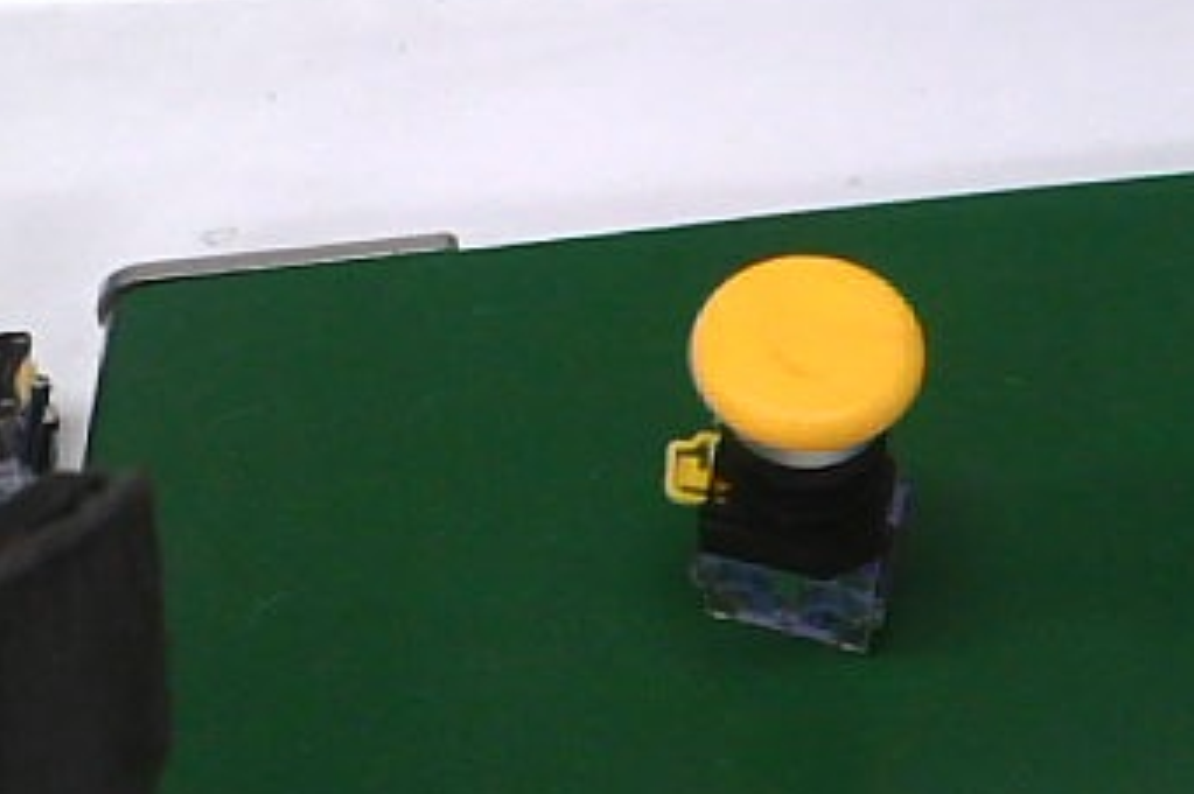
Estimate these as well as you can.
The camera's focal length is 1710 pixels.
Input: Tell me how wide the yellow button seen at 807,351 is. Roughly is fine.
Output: about 4 cm
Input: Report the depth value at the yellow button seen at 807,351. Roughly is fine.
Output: about 28 cm
